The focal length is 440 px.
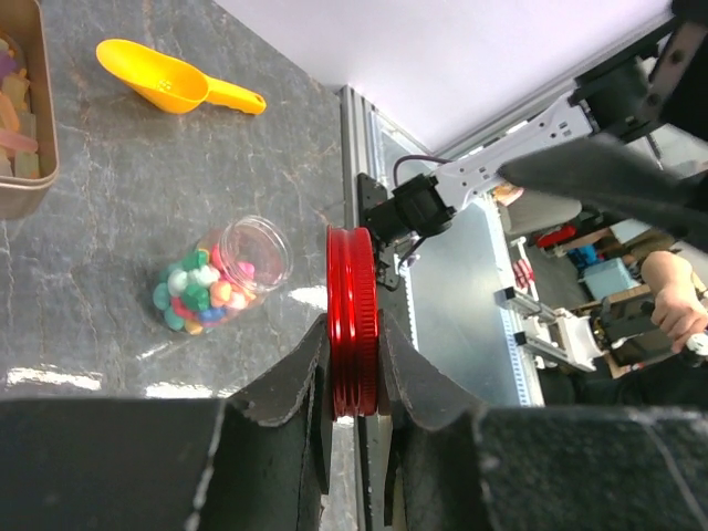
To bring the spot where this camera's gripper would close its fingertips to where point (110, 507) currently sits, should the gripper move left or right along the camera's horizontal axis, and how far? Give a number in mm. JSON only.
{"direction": "left", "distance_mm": 16}

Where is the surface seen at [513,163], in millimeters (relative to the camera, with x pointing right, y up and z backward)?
(71, 48, -199)

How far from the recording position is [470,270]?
93.0 centimetres

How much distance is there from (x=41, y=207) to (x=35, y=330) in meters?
0.104

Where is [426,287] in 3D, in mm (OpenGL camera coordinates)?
(116, -35, -765)

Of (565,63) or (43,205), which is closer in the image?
(43,205)

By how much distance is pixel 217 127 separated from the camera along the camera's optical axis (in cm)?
53.4

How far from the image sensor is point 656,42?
1.462 ft

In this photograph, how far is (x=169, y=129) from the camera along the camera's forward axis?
1.574ft

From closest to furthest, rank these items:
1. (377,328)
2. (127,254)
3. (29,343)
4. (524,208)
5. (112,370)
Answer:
(377,328) < (29,343) < (112,370) < (127,254) < (524,208)

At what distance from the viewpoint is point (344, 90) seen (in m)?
0.821

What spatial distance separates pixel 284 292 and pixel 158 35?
344 mm

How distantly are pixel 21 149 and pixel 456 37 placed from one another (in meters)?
0.673

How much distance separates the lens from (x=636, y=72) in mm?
447

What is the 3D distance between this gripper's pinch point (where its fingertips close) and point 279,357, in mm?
350

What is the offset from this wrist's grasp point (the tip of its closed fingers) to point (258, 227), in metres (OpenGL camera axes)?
(-0.083, 0.052, -0.211)

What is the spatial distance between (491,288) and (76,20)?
0.849 m

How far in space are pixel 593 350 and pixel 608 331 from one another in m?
0.109

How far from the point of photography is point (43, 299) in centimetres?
33.2

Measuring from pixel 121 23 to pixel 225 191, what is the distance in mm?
218

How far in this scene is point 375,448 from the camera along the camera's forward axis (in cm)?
53.5

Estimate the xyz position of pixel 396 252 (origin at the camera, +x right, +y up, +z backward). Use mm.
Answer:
(60, 24, -731)

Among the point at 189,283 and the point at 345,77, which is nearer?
the point at 189,283

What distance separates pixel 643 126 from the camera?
45.0 centimetres

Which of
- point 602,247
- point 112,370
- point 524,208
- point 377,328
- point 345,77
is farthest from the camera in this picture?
point 602,247

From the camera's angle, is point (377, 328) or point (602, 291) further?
point (602, 291)

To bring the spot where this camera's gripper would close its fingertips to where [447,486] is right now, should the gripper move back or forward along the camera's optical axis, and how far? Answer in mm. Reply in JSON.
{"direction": "back", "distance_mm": 109}
